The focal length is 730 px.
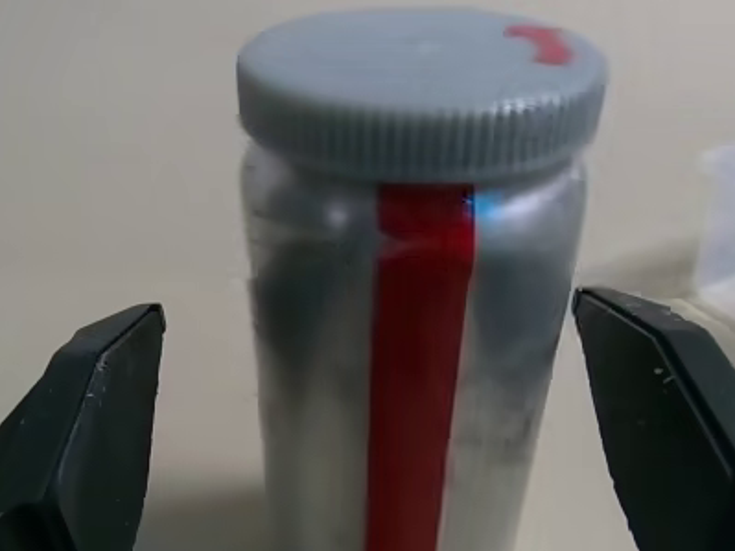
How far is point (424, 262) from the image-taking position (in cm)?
8.9

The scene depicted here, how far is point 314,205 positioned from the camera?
0.294ft

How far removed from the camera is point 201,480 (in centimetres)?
17.8

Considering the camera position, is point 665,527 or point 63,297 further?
point 63,297

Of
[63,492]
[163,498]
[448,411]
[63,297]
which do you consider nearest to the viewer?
[63,492]

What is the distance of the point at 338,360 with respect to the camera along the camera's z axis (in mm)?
99

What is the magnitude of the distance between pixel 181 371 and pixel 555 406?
108mm

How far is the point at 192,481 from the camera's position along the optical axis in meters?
0.177

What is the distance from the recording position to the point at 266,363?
111mm

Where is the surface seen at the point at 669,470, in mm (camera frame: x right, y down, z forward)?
(37, 24, 92)

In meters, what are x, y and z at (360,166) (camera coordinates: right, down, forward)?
(-0.001, -0.013, 0.085)

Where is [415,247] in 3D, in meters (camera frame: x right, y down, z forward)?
(0.006, -0.003, 0.088)

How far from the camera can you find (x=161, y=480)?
0.582 ft

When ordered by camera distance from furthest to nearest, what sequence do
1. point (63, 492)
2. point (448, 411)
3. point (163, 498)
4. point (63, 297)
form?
point (63, 297) → point (163, 498) → point (448, 411) → point (63, 492)

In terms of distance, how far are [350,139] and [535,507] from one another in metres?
0.125

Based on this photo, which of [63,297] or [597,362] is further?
[63,297]

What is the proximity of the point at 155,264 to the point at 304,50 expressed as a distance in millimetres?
180

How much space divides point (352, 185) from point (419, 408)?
3.3 centimetres

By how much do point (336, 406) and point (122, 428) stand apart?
0.098 feet

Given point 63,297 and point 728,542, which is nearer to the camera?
point 728,542

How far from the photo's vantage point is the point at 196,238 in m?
0.278

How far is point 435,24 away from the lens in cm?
10.8
